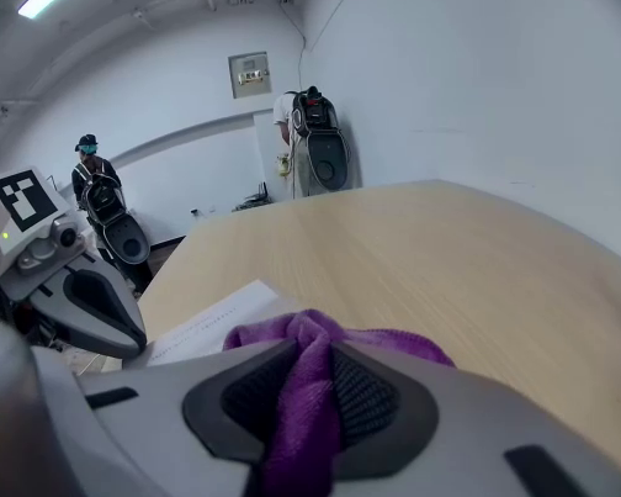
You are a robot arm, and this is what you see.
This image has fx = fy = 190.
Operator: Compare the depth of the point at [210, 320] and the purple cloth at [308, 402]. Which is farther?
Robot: the point at [210, 320]
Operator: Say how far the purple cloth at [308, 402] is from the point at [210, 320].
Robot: 12.0 cm
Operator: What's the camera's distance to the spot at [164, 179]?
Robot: 217.1 cm
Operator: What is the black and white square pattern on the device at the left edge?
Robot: A fiducial marker
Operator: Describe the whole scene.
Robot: A gripper in the foreground pinches a purple cloth over a light wooden table, with white paper lying beside it and another gripper at the left. In the background, two people wearing large dark backpacks stand in a room with white walls.
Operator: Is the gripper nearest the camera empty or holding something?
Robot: It is holding something, with soft material pinched between its jaws.
